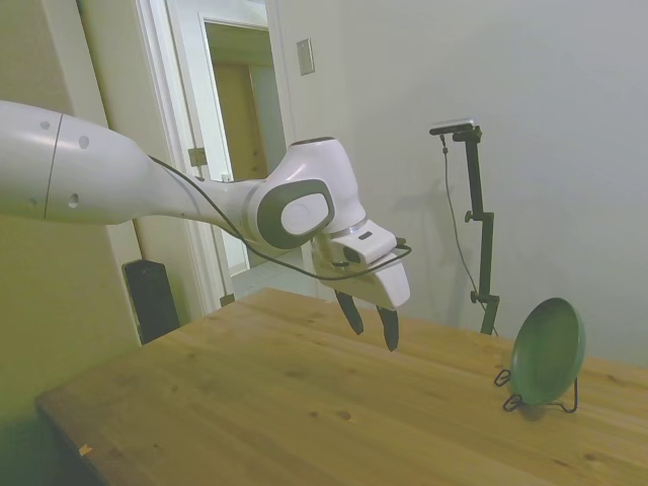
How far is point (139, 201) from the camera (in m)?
0.434
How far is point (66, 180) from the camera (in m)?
0.366
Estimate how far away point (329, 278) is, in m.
0.679
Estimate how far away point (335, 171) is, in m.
0.541
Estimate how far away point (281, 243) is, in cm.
50.8
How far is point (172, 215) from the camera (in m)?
0.542
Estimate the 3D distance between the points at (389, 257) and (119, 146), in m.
0.356
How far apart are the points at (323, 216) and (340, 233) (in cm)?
5.3
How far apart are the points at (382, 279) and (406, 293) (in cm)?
4.8
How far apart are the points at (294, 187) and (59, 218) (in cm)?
25.5
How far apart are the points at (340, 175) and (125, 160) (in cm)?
26.6
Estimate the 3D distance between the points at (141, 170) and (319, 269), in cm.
35.2
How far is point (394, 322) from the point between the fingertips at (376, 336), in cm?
7.3
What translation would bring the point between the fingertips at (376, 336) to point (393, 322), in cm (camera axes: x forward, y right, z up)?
-6.1, 1.9, 3.6
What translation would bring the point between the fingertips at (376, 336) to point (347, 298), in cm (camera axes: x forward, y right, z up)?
0.6, -4.8, 6.5
